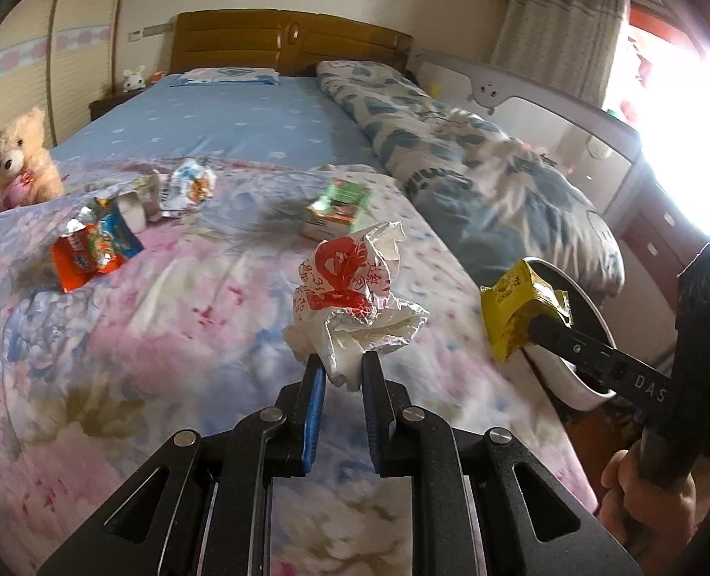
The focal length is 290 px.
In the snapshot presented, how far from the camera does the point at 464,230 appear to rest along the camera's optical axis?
36.0 cm

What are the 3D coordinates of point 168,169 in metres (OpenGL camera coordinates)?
(-0.345, 0.225, -0.420)

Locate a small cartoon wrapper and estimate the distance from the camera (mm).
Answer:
(189,192), 242 mm

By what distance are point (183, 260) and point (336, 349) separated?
0.599 feet

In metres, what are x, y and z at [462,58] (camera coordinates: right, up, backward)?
(0.648, 1.326, -1.177)

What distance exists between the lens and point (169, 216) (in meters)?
0.250

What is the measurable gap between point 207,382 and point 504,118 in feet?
4.665

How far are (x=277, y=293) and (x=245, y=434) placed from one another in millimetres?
159

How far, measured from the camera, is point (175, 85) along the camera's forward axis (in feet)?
3.605

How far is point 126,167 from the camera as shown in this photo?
0.408 meters

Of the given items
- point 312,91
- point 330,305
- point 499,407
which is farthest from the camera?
point 312,91

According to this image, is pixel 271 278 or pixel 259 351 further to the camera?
pixel 271 278

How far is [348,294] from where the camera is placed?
11.1 cm

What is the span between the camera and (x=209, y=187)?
0.264 meters

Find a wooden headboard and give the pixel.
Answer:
[288, 40]

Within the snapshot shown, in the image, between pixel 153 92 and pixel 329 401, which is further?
pixel 153 92

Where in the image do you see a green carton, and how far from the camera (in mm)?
[339, 205], 276 mm

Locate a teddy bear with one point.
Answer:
[19, 160]

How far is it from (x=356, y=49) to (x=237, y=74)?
0.882 m

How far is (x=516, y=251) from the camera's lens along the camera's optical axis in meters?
0.349

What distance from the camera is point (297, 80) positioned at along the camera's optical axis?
1458mm
